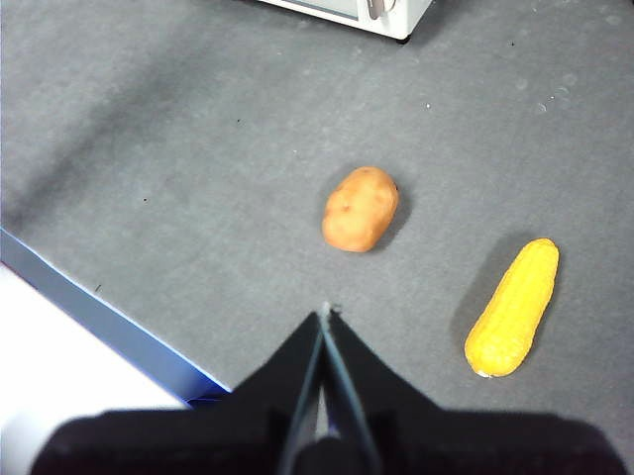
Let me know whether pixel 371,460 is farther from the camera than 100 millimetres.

no

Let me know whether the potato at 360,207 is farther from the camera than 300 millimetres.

yes

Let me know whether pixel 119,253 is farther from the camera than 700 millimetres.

no

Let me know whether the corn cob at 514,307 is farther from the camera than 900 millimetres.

no

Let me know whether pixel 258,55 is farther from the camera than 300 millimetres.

yes

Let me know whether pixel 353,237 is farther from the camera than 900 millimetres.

no

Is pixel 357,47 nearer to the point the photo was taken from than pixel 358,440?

no

